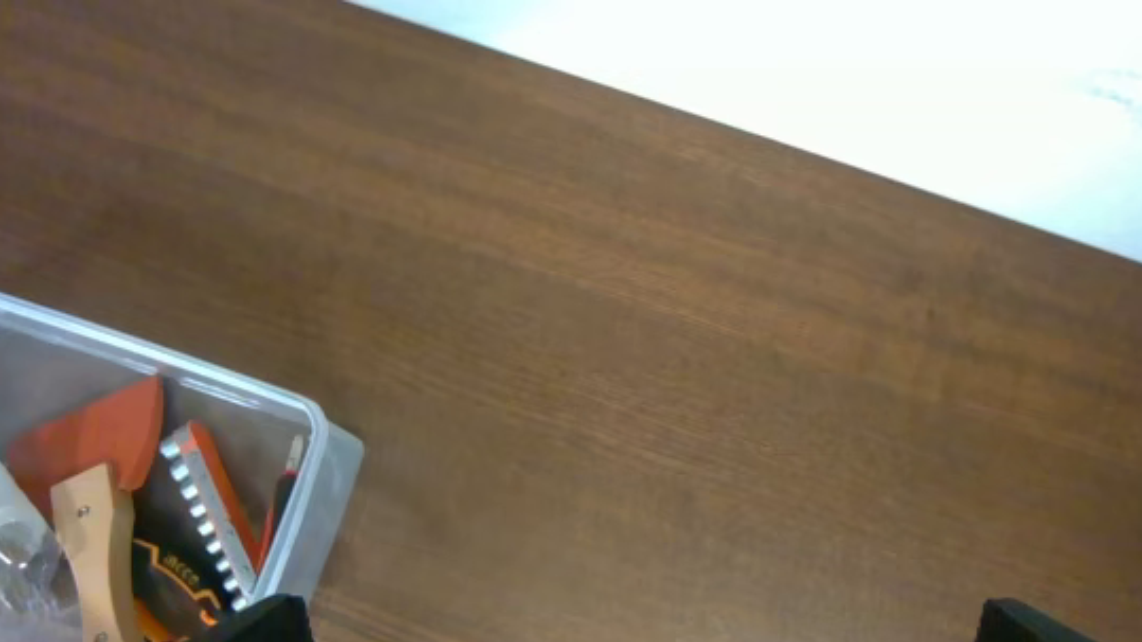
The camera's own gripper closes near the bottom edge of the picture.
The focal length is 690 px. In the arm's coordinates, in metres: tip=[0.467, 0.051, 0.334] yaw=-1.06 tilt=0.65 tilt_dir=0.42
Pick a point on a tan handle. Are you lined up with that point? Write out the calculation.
Tan handle: at (94, 507)
Going straight down, the gripper lands at: (598, 551)
Gap right in the picture: about -0.286 m
Gap up in the picture: about 0.021 m
Picture right, in the arm's axes = (cos(yaw), sin(yaw)) = (cos(-1.06), sin(-1.06)) = (0.489, -0.872)
Picture up, in the arm's axes = (-sin(yaw), cos(yaw)) = (0.872, 0.489)
Move = gap right * picture right + gap up * picture up = -0.286 * (0.489, -0.872) + 0.021 * (0.872, 0.489) = (-0.122, 0.260) m
New position = tip + move = (0.467, 0.051) + (-0.122, 0.260) = (0.345, 0.311) m
Length of the move = sqrt((-0.122)^2 + 0.260^2) = 0.287 m
Lined up (within 0.02 m)? 0.287 >= 0.02, so no
